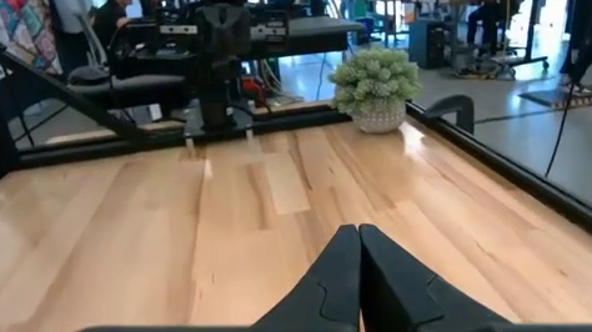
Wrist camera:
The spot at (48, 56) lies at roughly 4.748 metres from the camera.
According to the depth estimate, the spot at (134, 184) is 0.616 metres from the camera.
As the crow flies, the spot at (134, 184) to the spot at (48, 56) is 5.022 metres.
